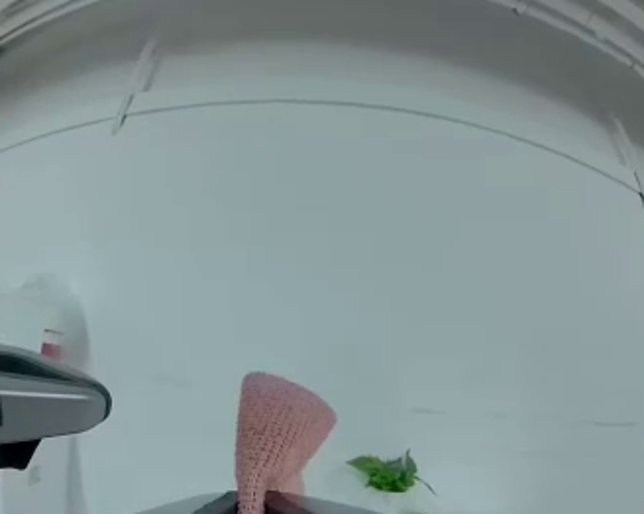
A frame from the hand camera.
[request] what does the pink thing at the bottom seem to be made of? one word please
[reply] fabric
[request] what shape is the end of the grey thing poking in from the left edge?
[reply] its end is rounded.
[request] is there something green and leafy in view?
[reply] yes, there's a bit of leafy greenery near the bottom.
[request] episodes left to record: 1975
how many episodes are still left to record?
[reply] 1975 episodes
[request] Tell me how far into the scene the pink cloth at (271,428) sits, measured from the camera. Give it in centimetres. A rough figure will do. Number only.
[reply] 9
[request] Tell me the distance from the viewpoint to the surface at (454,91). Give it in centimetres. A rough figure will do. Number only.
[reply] 129
